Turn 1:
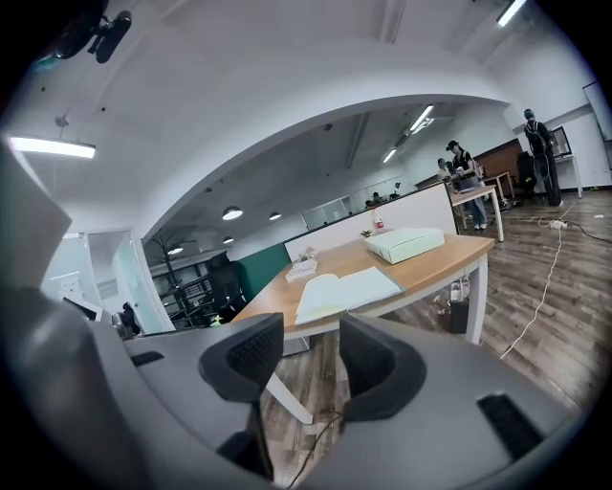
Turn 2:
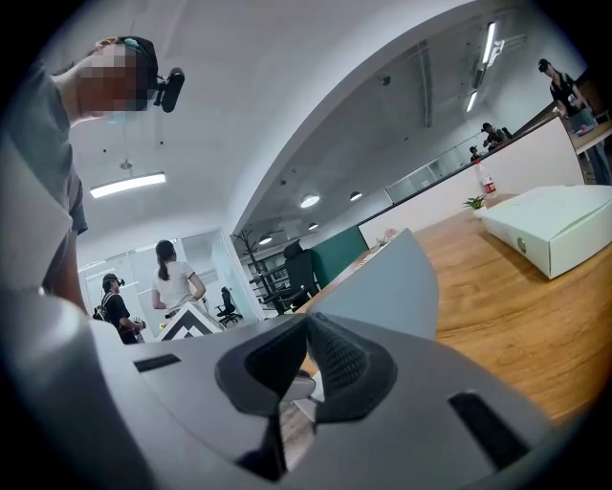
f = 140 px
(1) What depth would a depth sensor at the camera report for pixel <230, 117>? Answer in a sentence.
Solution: From the lens, pixel <230, 117> is about 148.8 centimetres away.
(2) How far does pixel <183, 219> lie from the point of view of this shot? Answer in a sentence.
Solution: Pixel <183, 219> sits 244.6 centimetres from the camera.
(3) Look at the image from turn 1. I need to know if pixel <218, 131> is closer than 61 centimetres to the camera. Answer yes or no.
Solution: no
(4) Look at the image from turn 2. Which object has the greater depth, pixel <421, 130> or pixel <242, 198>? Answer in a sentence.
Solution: Out of pixel <421, 130> and pixel <242, 198>, the one further from the camera is pixel <421, 130>.
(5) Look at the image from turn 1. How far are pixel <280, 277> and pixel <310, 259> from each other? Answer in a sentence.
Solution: The real-world distance between pixel <280, 277> and pixel <310, 259> is approximately 24.2 centimetres.
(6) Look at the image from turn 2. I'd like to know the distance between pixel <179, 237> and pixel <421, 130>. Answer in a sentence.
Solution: The straight-line distance between pixel <179, 237> and pixel <421, 130> is 743.5 centimetres.
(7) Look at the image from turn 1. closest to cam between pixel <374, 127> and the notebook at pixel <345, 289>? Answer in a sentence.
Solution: Between pixel <374, 127> and the notebook at pixel <345, 289>, the one that comes first in depth is the notebook at pixel <345, 289>.
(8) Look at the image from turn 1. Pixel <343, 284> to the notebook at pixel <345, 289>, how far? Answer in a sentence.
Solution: The segment joining pixel <343, 284> and the notebook at pixel <345, 289> has a length of 4.4 centimetres.
